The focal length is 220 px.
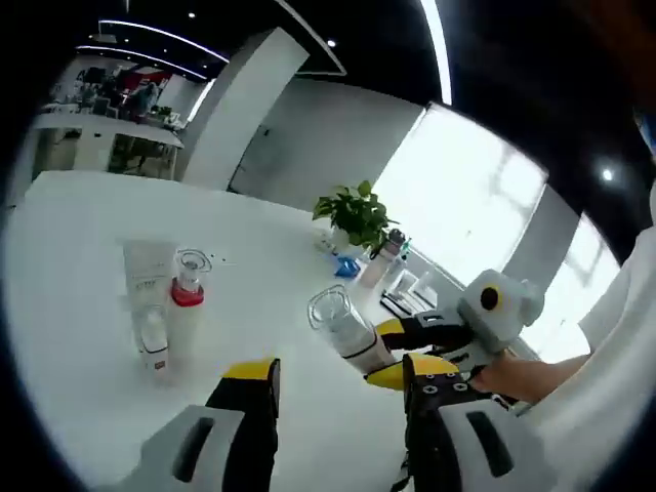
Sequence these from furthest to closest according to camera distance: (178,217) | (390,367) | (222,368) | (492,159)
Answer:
(492,159) > (178,217) > (222,368) > (390,367)

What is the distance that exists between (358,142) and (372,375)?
2668 millimetres

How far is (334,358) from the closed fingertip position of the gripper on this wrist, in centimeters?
33.0

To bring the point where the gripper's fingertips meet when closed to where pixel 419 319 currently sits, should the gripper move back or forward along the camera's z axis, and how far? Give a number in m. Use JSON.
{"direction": "forward", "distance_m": 0.077}

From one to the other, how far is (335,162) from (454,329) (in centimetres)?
261.1

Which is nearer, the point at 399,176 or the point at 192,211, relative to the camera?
the point at 192,211

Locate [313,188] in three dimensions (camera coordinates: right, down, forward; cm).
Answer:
(-30.5, -89.8, 260.7)

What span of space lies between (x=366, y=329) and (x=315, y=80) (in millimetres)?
3655

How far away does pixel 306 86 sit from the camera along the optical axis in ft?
8.276

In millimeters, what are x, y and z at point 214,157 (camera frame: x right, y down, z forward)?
(-1456, -1215, 2062)

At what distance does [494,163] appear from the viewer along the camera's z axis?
1.764 metres

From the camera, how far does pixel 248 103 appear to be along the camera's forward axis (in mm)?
1873

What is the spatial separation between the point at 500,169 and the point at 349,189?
1.957 meters

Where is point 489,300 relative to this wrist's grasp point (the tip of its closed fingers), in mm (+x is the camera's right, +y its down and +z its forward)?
(151, -10, 47)

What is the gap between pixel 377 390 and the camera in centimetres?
38.6

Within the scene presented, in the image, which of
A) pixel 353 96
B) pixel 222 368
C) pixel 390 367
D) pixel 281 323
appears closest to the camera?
pixel 390 367

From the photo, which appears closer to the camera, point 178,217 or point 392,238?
point 178,217

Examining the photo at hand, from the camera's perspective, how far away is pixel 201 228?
544 mm

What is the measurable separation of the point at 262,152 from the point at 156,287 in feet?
10.841

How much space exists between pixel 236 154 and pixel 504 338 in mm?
2892

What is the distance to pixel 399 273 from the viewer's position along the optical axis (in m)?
1.193

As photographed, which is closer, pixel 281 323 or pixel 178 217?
pixel 281 323

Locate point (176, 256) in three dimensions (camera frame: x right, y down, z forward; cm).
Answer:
(-16.0, -0.3, 17.2)

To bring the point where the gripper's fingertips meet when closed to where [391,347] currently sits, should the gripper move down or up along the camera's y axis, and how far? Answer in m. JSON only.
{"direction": "down", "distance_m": 0.032}

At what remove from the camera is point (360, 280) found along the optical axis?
35.90 inches

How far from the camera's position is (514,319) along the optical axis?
146 mm

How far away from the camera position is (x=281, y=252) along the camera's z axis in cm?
71.7
